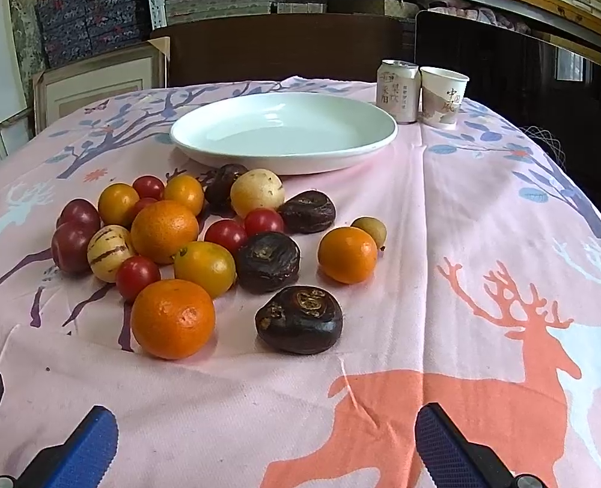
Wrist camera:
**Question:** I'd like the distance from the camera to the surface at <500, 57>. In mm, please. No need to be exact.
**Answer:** about 985 millimetres

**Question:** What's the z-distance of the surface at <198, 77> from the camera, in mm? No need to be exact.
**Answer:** about 1229 millimetres

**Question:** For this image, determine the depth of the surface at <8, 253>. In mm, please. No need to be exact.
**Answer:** about 270 millimetres

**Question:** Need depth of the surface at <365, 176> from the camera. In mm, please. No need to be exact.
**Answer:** about 361 millimetres

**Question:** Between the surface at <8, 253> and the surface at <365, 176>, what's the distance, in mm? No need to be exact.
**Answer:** about 355 millimetres

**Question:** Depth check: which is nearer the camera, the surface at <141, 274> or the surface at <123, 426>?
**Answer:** the surface at <123, 426>

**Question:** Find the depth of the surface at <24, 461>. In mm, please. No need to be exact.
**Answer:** about 123 millimetres

